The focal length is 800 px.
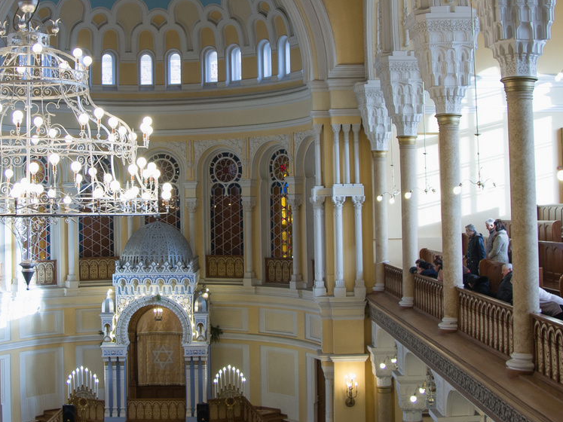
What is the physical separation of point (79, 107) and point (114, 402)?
37.7 feet

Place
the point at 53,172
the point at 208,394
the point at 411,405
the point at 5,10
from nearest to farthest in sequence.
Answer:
the point at 53,172, the point at 411,405, the point at 5,10, the point at 208,394

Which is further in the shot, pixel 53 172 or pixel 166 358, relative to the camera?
pixel 166 358

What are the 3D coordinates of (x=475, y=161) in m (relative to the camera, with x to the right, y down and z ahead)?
(4.16, -1.09, 17.68)

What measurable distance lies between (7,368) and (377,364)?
8.32 metres

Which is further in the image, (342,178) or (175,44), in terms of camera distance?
(175,44)

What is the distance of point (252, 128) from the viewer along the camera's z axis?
19.6 meters

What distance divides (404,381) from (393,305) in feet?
4.64

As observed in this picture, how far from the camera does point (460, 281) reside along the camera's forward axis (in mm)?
9973

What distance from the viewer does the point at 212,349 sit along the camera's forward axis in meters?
19.6

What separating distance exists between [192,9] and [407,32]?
9865mm

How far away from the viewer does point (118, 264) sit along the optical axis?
1852cm

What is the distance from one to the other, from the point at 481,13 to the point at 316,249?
960 centimetres

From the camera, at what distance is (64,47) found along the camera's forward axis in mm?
19940

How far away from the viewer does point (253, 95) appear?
19542mm

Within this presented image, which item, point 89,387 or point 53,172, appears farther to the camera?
point 89,387

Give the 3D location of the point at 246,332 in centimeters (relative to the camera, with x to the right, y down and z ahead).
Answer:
(-88, 288, 1948)

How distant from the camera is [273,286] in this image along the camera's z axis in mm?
19182

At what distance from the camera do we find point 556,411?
5.91 meters

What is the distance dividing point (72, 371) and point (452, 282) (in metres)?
12.1

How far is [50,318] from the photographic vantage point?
1900cm

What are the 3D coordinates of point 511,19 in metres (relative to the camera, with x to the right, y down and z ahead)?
(2.01, -1.69, 7.13)

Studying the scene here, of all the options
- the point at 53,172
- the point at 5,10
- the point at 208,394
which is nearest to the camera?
the point at 53,172
